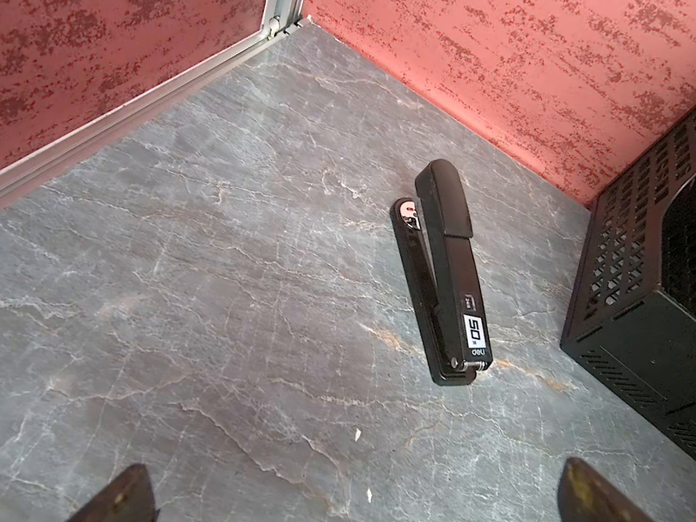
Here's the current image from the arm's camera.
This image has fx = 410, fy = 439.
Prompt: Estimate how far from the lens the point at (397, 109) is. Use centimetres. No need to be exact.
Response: Roughly 44 centimetres from the viewpoint.

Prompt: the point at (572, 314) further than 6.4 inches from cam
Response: Yes

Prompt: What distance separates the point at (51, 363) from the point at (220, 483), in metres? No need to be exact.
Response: I get 0.10 metres.

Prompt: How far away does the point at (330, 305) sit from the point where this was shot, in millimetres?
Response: 275 millimetres from the camera.

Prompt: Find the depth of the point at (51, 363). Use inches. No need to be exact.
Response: About 8 inches.

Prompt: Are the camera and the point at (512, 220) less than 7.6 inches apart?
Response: No

